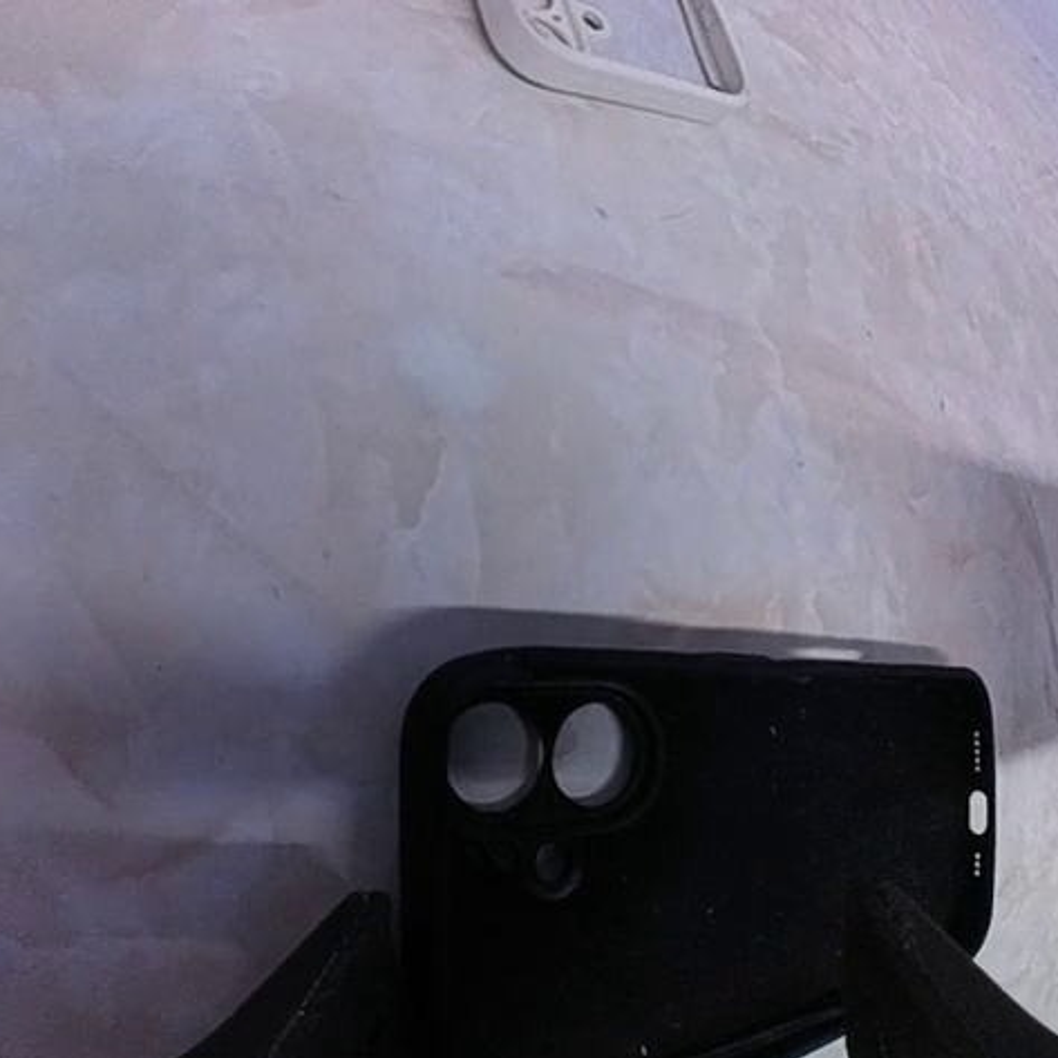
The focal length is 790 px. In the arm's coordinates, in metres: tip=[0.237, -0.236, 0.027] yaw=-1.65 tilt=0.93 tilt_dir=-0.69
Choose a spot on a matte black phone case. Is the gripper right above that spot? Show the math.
Matte black phone case: at (681, 938)
Going straight down, the gripper lands at: (539, 905)
Gap right in the picture ≈ 0.027 m
Gap up in the picture ≈ -0.010 m
Picture right, in the arm's axes = (cos(yaw), sin(yaw)) = (cos(-1.65), sin(-1.65)) = (-0.079, -0.997)
Picture up, in the arm's axes = (-sin(yaw), cos(yaw)) = (0.997, -0.079)
Move = gap right × picture right + gap up × picture up = 0.027 × (-0.079, -0.997) + (-0.010) × (0.997, -0.079) = (-0.012, -0.026) m
Goal = tip + move = (0.237, -0.236) + (-0.012, -0.026) = (0.225, -0.262) m
Length of the move = √((-0.012)² + (-0.026)²) = 0.029 m
Lined up (within 0.02 m)? 0.029 ≥ 0.02, so no
